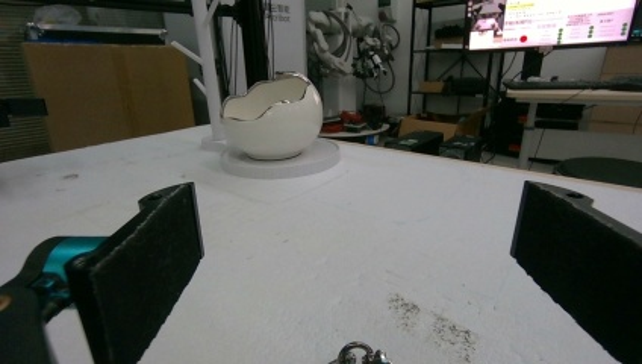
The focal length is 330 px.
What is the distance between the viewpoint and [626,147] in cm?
148.4

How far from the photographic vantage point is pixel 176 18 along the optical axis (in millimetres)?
1929

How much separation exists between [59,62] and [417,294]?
1.792 meters

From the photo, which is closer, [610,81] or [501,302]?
[501,302]

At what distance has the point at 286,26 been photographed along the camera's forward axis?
2.464m

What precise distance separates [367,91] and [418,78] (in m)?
0.555

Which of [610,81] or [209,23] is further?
[610,81]

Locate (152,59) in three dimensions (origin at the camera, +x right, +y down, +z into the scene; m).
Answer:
(-0.813, -0.586, 1.579)

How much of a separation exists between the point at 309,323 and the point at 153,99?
1733 mm

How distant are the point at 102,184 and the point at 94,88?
54.63 inches

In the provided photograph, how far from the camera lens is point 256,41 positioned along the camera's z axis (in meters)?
1.239

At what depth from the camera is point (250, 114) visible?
1.537 ft

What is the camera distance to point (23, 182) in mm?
419

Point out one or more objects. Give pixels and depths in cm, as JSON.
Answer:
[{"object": "bowl", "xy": [271, 119], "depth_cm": 37.9}]

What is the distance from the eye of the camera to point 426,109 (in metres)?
3.270

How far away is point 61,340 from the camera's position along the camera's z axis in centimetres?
17.3

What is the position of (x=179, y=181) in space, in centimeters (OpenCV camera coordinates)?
(-17.4, 0.0, 40.6)

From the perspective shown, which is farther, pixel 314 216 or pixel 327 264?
pixel 314 216
